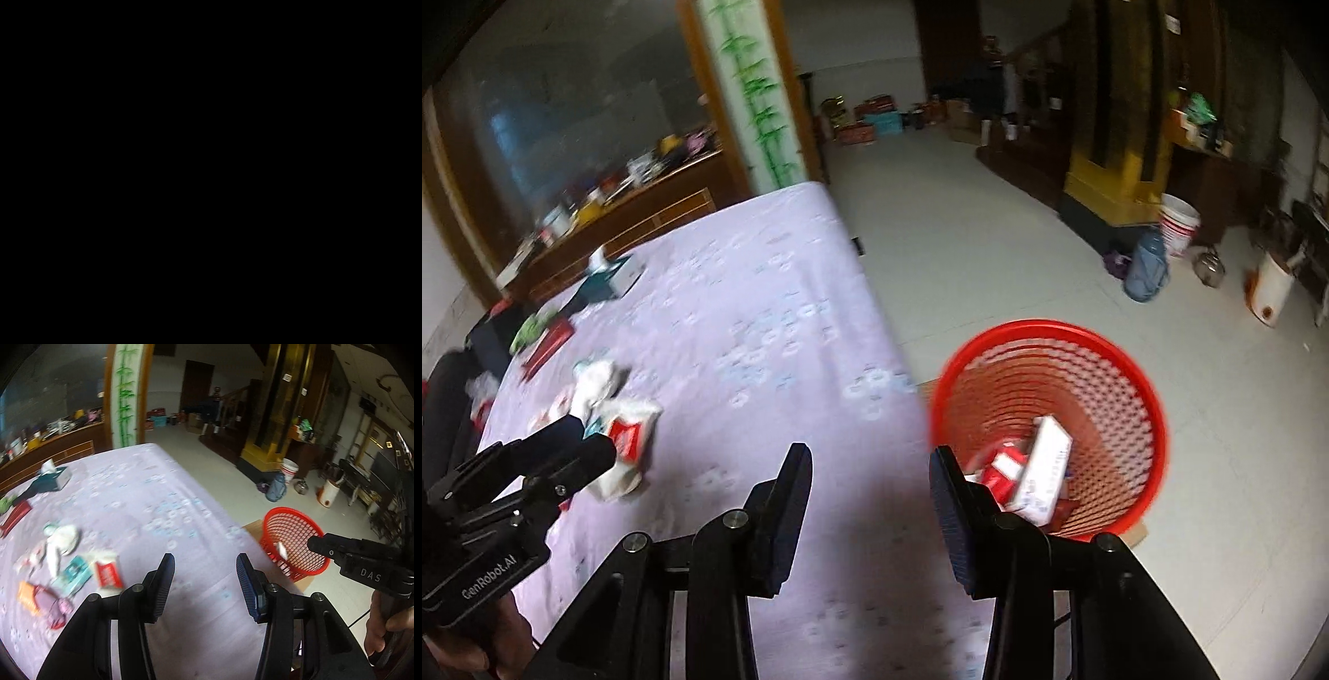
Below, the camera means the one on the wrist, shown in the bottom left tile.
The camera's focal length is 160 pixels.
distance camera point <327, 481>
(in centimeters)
The camera is 192.3 cm from point <327, 481>.

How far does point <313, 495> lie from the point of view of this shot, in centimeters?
It's roughly 222.6 cm from the lens.

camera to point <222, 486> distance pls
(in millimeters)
Close to 1897 mm.

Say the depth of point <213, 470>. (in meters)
2.164 m from the camera.

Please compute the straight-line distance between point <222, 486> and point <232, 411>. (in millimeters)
Close to 2079 mm.

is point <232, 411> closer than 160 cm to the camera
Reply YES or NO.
NO

